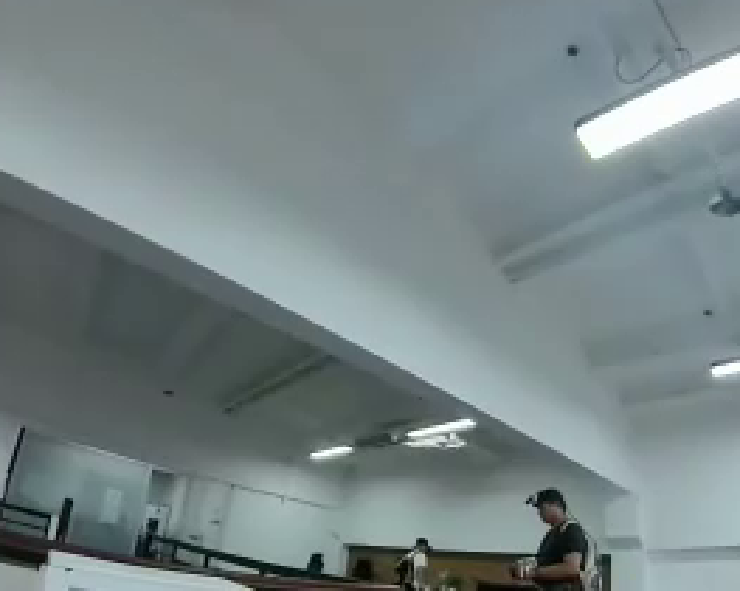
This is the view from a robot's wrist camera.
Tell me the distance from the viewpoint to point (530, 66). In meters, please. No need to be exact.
2.36 m
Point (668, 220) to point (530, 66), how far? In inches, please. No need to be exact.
52 in
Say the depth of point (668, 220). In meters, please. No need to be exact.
2.54 m
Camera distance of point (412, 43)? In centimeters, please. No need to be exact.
245 cm
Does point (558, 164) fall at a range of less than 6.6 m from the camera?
yes
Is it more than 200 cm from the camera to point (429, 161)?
yes
